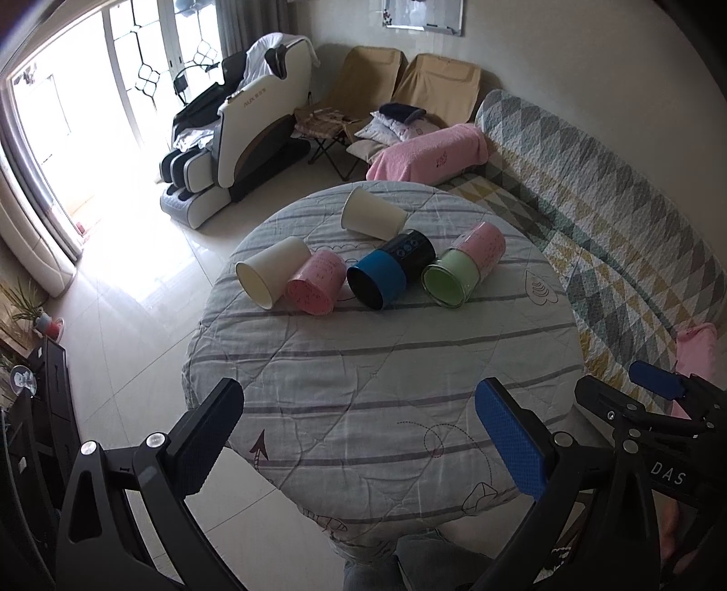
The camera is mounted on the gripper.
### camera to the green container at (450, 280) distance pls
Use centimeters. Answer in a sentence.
The green container at (450, 280) appears at a camera distance of 32.8 centimeters.

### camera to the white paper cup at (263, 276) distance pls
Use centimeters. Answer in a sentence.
The white paper cup at (263, 276) appears at a camera distance of 31.8 centimeters.

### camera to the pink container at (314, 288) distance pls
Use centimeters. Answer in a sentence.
The pink container at (314, 288) appears at a camera distance of 31.6 centimeters.

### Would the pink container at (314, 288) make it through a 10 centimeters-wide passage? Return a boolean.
True

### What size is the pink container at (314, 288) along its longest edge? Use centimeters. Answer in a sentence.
At full length, the pink container at (314, 288) measures close to 8.2 centimeters.

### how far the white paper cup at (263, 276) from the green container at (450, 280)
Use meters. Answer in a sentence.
The distance of the white paper cup at (263, 276) from the green container at (450, 280) is about 0.224 meters.

